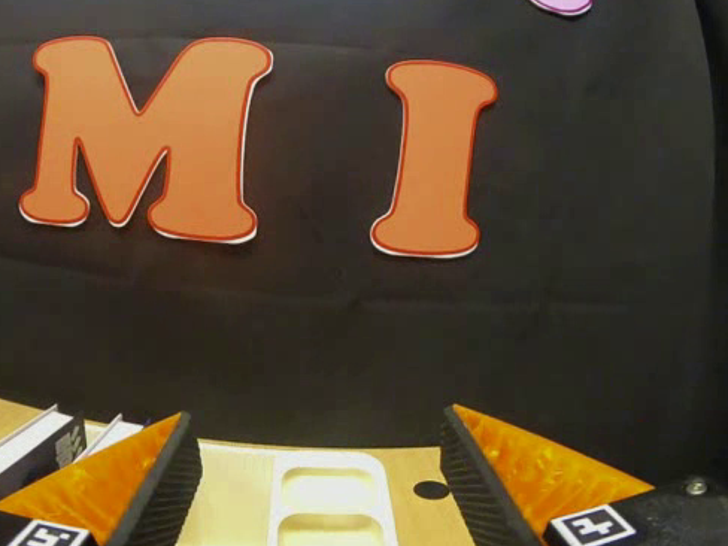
Judging by eye, the spot at [595, 422] is 77.9cm from the camera.
The real-world distance between the spot at [39, 239] and the spot at [179, 276] is approximately 23.7cm.
The distance from the camera to the spot at [667, 461] is 82.8cm.
Judging by eye, the spot at [416, 303] is 68.5cm from the camera.
The real-world distance between the spot at [667, 461] and the spot at [415, 354] is approximately 71.5cm.
As the crow flies, the spot at [595, 422] to the spot at [416, 303] is 46.3cm.
In this image, the depth of the spot at [118, 6] is roughly 52.2cm.
